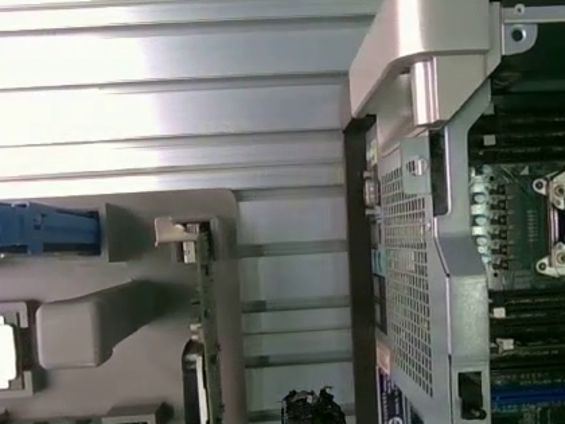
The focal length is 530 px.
What's the range from the camera to the point at (545, 6) (mm)?
=> 217
Looking at this photo, what's the depth of the point at (175, 287) (mm)?
=> 368
What's the z-distance of the point at (229, 354) from the camera (mm)?
=> 367
Work out how far the point at (136, 81) is from the camera's viewpoint. I need it in mm.
=> 381
What's the depth to the point at (311, 107) (mm)?
=> 381
For this image, determine the depth of the point at (509, 46). I need it in mm.
=> 219
please estimate depth for the point at (104, 353)
I need it in mm.
=> 232
